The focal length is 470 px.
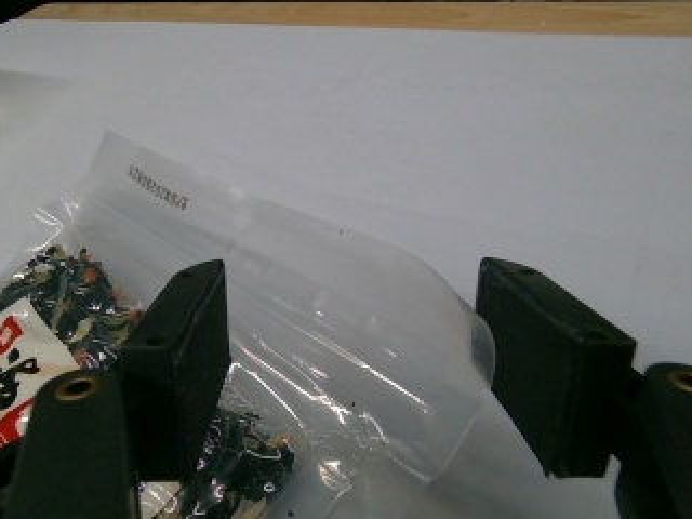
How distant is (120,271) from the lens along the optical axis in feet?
0.542

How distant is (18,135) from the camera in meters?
0.280

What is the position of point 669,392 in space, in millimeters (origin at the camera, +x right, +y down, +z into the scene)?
(43, 18, 66)

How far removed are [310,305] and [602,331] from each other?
0.074 metres

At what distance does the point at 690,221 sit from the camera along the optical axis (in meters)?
0.150

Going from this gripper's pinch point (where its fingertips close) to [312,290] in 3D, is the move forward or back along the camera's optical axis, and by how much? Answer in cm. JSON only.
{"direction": "forward", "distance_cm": 2.3}

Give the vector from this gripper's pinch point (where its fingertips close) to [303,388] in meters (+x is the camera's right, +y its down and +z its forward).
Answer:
(-0.009, 0.021, -0.012)

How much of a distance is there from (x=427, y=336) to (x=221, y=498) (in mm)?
59

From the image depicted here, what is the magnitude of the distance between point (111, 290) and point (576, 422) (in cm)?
14.0

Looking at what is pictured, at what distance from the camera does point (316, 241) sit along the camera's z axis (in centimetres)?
16.7

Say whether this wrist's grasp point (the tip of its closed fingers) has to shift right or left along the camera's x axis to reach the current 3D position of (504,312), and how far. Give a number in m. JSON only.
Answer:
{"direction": "right", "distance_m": 0.030}

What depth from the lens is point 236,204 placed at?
188mm

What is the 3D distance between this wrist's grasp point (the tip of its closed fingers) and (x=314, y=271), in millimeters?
41

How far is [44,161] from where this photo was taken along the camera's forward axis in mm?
253

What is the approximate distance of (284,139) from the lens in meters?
0.220

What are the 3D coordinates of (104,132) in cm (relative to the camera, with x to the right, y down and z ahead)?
(-13.8, -7.3, 25.9)

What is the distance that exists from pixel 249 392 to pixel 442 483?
0.052 metres

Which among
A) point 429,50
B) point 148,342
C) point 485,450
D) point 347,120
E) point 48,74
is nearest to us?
point 148,342

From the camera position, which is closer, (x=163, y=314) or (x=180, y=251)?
(x=163, y=314)

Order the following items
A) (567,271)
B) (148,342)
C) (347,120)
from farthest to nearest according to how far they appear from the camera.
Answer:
(347,120) > (567,271) > (148,342)

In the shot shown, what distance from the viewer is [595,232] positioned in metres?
0.154

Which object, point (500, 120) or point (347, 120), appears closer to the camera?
point (500, 120)

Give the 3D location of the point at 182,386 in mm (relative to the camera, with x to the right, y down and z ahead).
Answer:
(-22, 17, 63)

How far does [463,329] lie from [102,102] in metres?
0.272

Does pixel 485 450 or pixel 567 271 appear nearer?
pixel 485 450

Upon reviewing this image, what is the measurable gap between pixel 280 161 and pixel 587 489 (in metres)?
0.163

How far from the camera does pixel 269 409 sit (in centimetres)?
9.7
